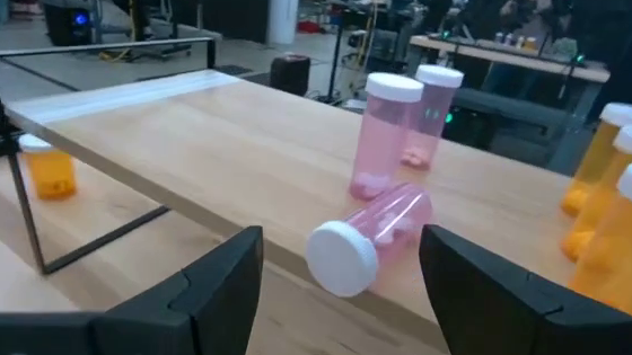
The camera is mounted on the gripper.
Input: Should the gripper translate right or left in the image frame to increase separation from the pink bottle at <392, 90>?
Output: left
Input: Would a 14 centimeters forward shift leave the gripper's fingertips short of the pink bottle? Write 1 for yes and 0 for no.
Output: 0
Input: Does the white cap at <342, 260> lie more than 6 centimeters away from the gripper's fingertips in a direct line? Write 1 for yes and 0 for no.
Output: 0
